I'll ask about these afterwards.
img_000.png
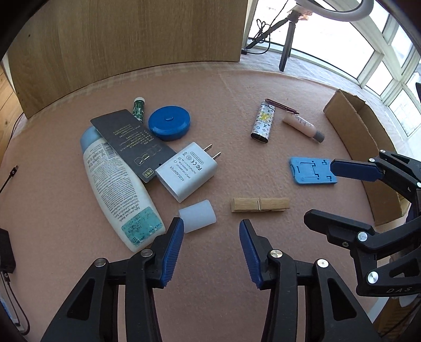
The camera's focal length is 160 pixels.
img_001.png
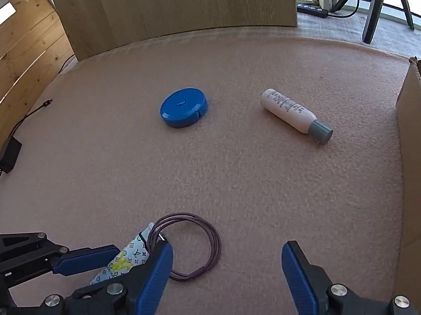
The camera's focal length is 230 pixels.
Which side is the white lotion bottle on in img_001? Right
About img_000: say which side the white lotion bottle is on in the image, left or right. Left
